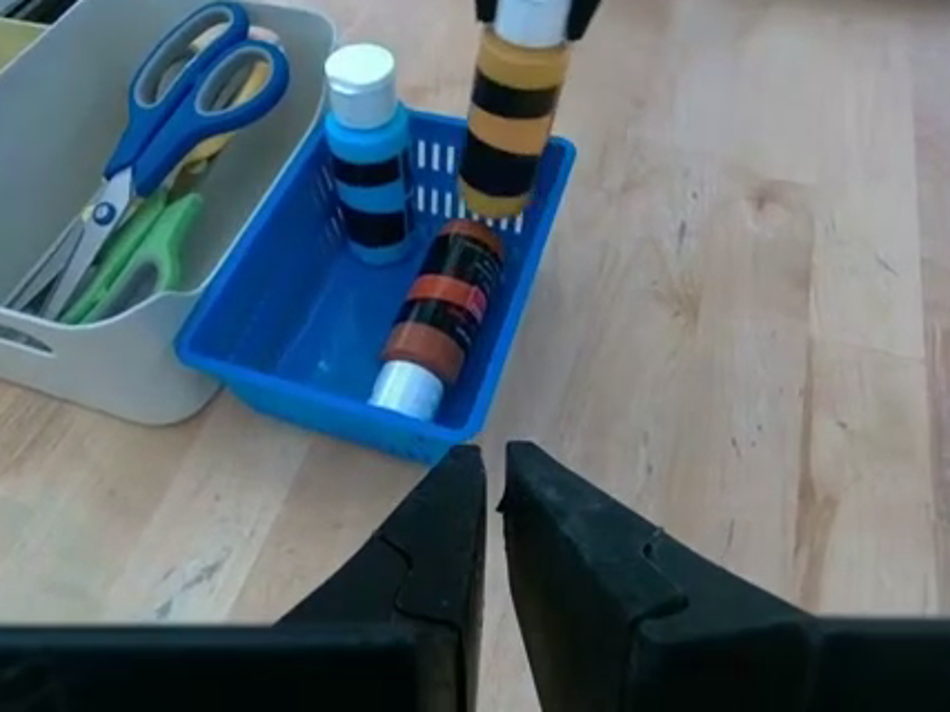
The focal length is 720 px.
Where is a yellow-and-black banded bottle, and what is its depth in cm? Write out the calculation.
Position in the image: (526, 52)
Edge pixels: (478, 75), (558, 93)
Apparent size = sqrt((558 - 478)^2 + (93 - 75)^2) = 82 px
Physical size ≈ 3.0 cm
Distance = focal length * physical size / apparent size = 720 * 3.0 / 82 = 26.3 cm
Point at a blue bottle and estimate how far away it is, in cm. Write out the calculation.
Position in the image: (365, 121)
Edge pixels: (334, 156), (407, 152)
Apparent size = sqrt((407 - 334)^2 + (156 - 152)^2) = 73 px
Physical size ≈ 3.0 cm
Distance = focal length * physical size / apparent size = 720 * 3.0 / 73 = 29.6 cm
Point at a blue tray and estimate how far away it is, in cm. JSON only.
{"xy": [288, 325], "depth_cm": 32.0}
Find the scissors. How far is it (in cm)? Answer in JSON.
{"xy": [194, 107], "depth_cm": 32.2}
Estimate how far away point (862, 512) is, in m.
0.266
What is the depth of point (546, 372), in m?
0.309
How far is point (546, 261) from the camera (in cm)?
34.5
